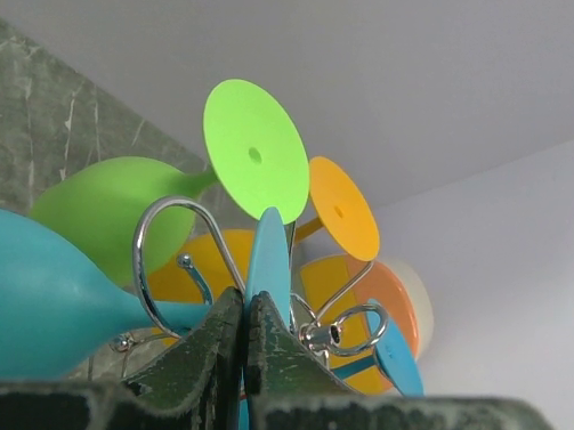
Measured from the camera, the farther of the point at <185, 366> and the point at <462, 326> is the point at <462, 326>.
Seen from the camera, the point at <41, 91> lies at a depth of 0.584 m.
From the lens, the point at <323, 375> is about 0.082 m away.
